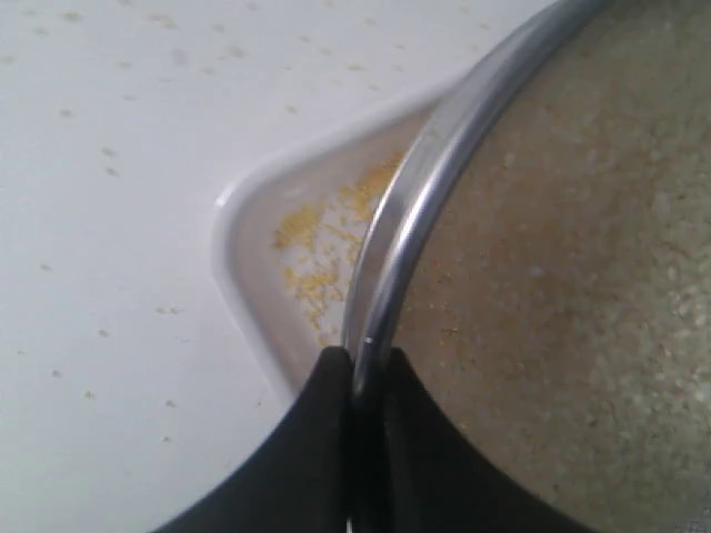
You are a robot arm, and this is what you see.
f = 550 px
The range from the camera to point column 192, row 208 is 164 millimetres.
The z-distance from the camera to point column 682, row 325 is 141 millimetres.
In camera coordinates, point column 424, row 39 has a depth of 169 millimetres.
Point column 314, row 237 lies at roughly 171 millimetres from the camera.
